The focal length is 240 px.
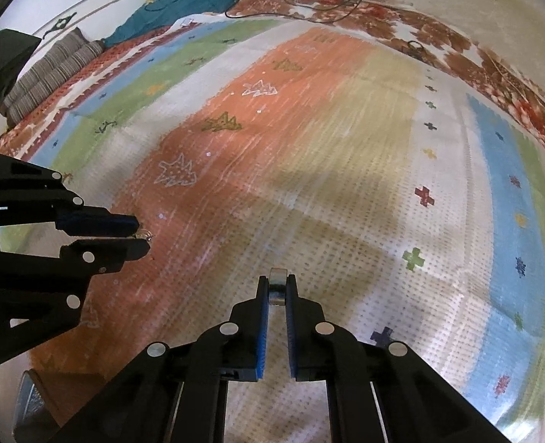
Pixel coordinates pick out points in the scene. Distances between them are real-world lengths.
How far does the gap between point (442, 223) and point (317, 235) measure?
104 mm

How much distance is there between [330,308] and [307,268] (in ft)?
0.094

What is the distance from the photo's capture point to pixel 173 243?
6.03 inches

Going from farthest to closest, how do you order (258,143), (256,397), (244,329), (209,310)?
(258,143) > (209,310) > (256,397) > (244,329)

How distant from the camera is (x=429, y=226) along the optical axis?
0.486 feet

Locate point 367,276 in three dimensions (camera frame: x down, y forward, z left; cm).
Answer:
(3.4, 13.5, -5.9)

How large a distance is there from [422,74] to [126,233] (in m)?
0.459

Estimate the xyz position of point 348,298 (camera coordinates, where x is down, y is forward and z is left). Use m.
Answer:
(0.046, 0.130, -0.045)

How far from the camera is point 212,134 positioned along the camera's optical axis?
200mm

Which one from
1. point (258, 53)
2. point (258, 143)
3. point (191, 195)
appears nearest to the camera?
point (191, 195)

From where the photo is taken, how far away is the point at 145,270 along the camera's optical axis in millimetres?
144

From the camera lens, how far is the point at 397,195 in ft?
0.532

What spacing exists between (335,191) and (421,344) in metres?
0.123

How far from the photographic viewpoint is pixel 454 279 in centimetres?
12.7

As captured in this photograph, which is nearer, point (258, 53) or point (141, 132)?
point (141, 132)

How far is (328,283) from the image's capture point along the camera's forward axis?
13.5 cm

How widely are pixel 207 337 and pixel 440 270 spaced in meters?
0.153

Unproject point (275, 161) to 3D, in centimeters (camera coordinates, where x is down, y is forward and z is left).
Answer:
(-4.7, 18.2, -0.3)

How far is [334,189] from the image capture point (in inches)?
6.54

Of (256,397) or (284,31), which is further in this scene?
(284,31)

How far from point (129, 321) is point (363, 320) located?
0.501 feet

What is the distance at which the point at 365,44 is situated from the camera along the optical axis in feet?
1.042

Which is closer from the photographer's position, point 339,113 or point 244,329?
point 244,329
